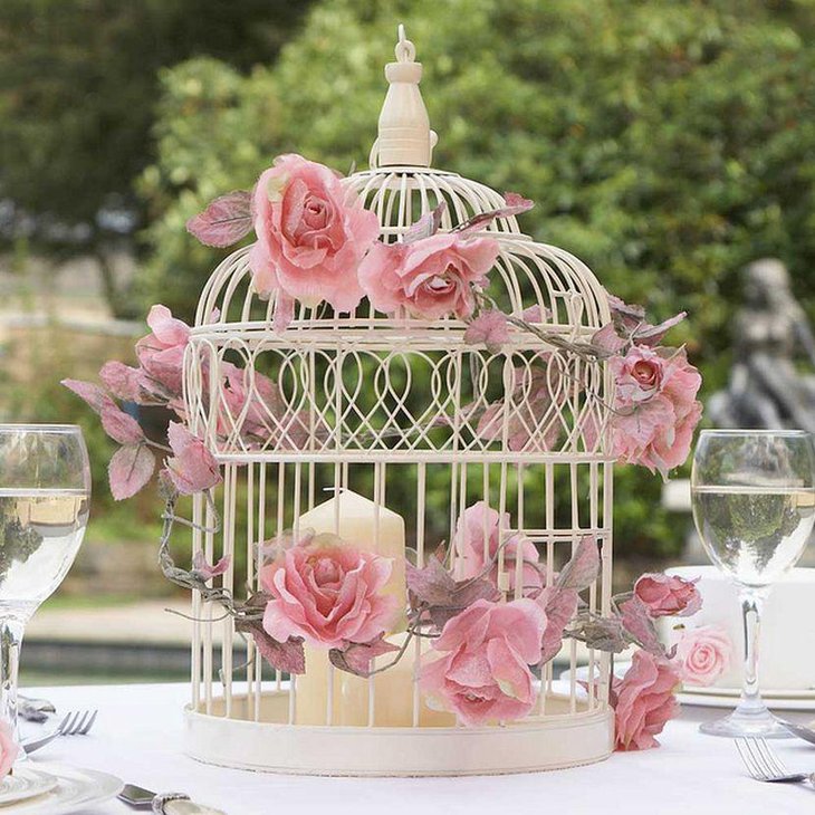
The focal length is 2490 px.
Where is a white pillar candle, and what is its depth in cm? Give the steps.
Pixel: (350, 687)
Endpoints: (354, 725), (363, 497)
Size in pixels = √((363 - 354)² + (725 - 497)²) = 228 px
True size ≈ 14.3 cm
Distance = focal length · true size / size in pixels = 2490 · 14.3 / 228 = 156.2 cm
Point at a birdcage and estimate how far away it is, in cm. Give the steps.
Pixel: (403, 457)
Endpoints: (364, 769), (409, 44)
Size in pixels = √((409 - 364)² + (769 - 44)²) = 726 px
True size ≈ 47.2 cm
Distance = focal length · true size / size in pixels = 2490 · 47.2 / 726 = 161.9 cm
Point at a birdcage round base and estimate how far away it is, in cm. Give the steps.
Pixel: (395, 741)
Endpoints: (188, 741), (613, 741)
Size in pixels = 613 - 188 = 425 px
True size ≈ 25.8 cm
Distance = focal length · true size / size in pixels = 2490 · 25.8 / 425 = 151.2 cm
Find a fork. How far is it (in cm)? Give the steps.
Pixel: (65, 729)
Endpoints: (24, 749), (98, 711)
Size in pixels = √((98 - 24)² + (749 - 711)²) = 83 px
True size ≈ 5.5 cm
Distance = focal length · true size / size in pixels = 2490 · 5.5 / 83 = 165.0 cm
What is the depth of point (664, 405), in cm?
157.3
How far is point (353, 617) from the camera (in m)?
1.461
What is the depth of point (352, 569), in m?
1.476
